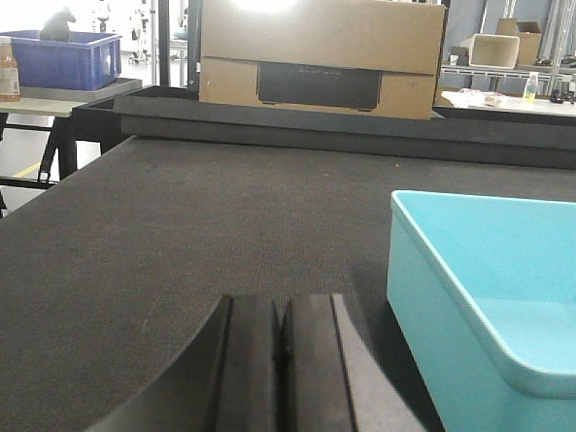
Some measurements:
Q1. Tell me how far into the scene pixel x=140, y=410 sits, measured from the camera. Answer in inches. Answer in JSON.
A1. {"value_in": 2.9}

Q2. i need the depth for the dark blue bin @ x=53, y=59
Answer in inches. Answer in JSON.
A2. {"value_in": 53.8}

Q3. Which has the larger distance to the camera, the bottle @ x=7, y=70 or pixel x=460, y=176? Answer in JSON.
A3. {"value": "bottle @ x=7, y=70"}

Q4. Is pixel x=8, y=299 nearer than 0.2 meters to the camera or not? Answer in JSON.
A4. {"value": false}

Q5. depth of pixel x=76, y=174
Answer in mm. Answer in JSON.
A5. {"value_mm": 739}

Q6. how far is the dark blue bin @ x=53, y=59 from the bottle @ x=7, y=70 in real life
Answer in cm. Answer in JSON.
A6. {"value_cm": 12.8}

